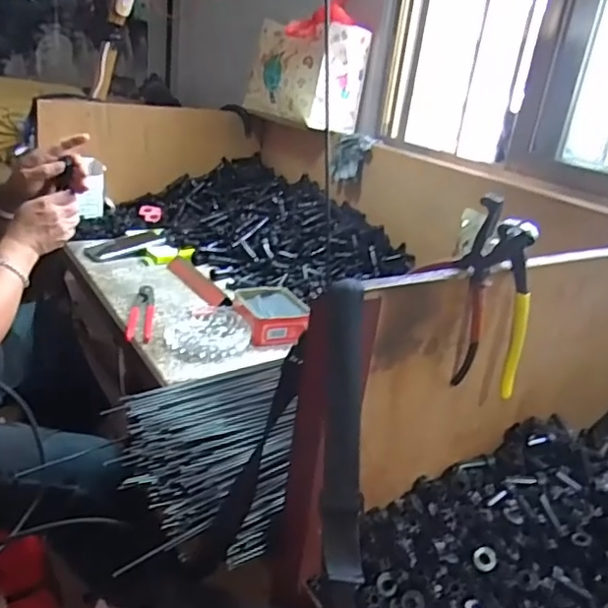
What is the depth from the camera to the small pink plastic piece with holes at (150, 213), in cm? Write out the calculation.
Edges: (138, 213), (162, 213)
Physical size across the line of sight ~ 6.4 cm
Size in the image = 162 - 138 = 24 px
Focal length ~ 570 px
Depth = focal length * physical size / size in the image = 570 * 6.4 / 24 = 152.0 cm
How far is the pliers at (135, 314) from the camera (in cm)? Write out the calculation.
Edges: (150, 286), (143, 342)
Physical size across the line of sight ~ 9.5 cm
Size in the image = sqrt((150 - 143)**2 + (342 - 286)**2) = 56 px
Depth = focal length * physical size / size in the image = 570 * 9.5 / 56 = 96.7 cm
